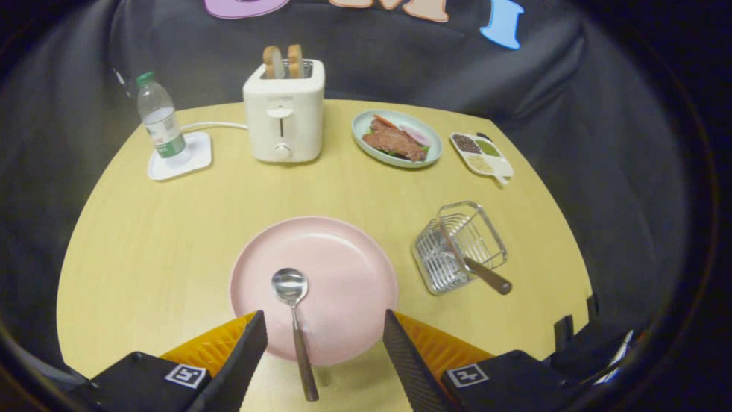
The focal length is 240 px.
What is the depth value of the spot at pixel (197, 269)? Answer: 26.5 centimetres
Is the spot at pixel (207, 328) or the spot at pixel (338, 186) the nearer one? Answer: the spot at pixel (207, 328)
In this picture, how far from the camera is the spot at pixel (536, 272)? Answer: 38.4 centimetres
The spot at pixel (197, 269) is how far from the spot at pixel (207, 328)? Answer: 9.5 centimetres
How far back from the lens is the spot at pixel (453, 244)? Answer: 25.9 centimetres
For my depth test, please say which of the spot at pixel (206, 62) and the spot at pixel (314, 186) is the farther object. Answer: the spot at pixel (206, 62)
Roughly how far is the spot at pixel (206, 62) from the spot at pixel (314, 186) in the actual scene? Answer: 62.1 centimetres
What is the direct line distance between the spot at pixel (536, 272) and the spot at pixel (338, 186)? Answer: 43.3 centimetres
